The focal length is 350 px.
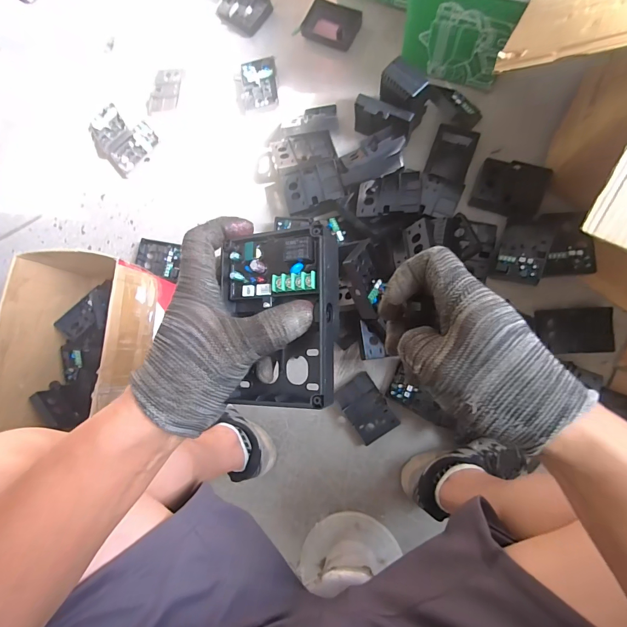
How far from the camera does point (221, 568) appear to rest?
1.204 ft

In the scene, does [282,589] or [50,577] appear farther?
[282,589]

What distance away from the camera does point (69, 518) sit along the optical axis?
21.1 cm

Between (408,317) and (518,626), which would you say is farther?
(518,626)

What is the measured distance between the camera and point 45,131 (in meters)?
0.867

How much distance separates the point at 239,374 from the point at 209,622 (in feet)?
0.913

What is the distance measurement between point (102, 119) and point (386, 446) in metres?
0.972

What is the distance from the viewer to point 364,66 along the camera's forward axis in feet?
2.596

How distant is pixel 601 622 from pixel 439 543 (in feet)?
0.569

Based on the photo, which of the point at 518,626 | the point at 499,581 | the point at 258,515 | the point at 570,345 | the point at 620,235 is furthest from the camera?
the point at 258,515

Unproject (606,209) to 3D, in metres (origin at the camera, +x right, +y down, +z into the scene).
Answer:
(0.322, -0.115, 0.382)

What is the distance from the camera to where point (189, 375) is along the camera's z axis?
0.714 ft

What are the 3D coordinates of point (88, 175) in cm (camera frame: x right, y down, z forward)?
(-54.9, -33.6, 84.8)

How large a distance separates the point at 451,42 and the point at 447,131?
0.500 feet

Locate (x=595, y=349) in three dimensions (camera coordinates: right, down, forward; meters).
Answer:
(0.520, 0.067, 0.642)

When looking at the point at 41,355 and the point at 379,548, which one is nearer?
the point at 379,548

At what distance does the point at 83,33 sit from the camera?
89.0 cm

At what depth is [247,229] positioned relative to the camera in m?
0.271

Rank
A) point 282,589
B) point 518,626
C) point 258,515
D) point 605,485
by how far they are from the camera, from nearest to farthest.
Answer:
point 605,485 < point 518,626 < point 282,589 < point 258,515

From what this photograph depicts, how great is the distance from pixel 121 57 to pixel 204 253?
36.72 inches

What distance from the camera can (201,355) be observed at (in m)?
0.220

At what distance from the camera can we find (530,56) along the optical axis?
500 millimetres

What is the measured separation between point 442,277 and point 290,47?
2.760 feet
